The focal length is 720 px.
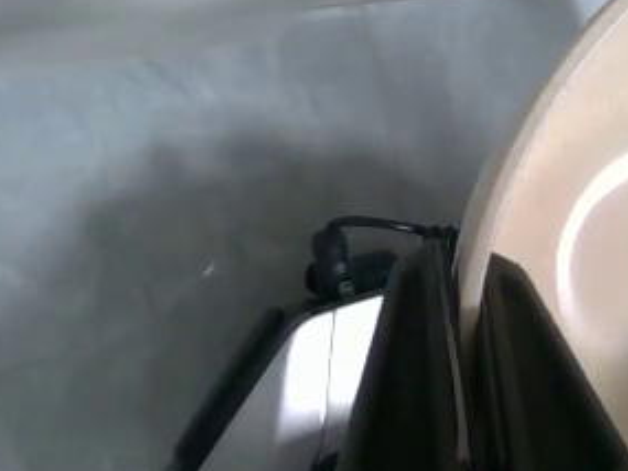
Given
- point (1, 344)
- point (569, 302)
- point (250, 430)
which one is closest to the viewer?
point (569, 302)

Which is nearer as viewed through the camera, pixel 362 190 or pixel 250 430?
pixel 250 430

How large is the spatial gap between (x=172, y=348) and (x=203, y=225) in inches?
4.64

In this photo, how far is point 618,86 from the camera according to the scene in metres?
0.129

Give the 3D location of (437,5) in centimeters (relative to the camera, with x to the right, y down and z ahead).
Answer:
(12.6, -23.0, 72.9)

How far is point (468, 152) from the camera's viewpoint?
2.486 ft

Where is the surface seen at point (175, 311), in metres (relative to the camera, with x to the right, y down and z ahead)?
(-0.125, 0.071, 0.675)

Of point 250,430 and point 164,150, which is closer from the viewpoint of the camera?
point 250,430

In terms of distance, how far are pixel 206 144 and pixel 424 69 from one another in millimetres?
232

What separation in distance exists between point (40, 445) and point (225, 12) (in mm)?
406

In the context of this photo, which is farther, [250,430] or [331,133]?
[331,133]

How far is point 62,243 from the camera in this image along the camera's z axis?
0.641m

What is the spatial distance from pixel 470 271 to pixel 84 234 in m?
0.587

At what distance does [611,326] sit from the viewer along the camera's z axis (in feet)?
0.484

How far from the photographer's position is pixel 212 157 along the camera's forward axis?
0.676 metres

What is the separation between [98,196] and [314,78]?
0.737ft

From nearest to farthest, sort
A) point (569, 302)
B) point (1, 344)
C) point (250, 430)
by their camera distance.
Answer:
point (569, 302)
point (250, 430)
point (1, 344)

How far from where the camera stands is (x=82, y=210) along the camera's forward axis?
0.644 meters

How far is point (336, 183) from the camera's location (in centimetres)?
71.4

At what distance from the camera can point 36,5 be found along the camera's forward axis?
40.9cm

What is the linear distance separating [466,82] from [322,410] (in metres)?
0.429

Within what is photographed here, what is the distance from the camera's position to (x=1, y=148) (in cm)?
62.0

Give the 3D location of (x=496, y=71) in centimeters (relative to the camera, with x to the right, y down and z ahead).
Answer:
(19.6, -17.4, 75.6)
